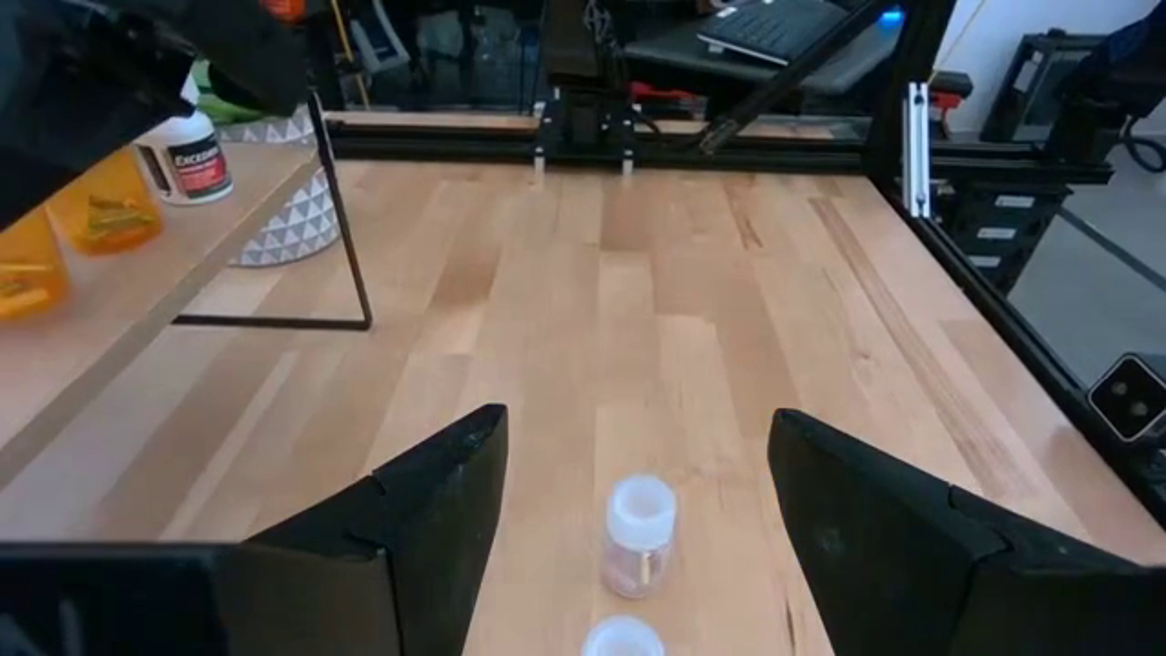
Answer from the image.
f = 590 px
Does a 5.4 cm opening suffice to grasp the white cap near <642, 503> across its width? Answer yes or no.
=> yes
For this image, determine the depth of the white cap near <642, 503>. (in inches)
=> Its depth is about 11.0 in.
